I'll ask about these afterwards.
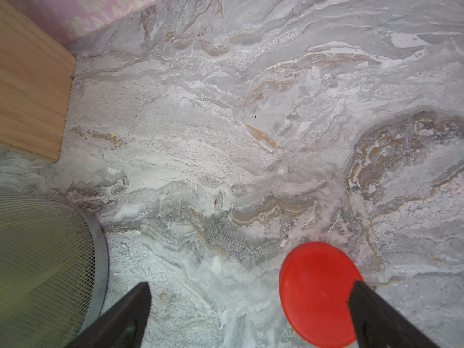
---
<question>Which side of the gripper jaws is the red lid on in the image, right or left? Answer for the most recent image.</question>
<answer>right</answer>
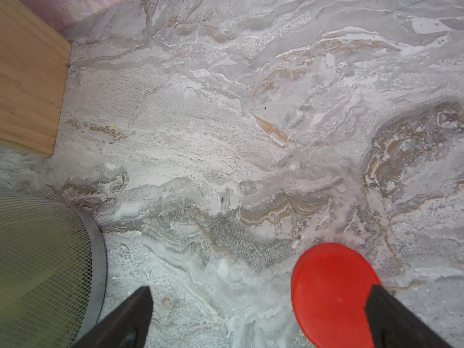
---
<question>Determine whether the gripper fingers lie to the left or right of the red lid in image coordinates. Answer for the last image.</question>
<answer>left</answer>
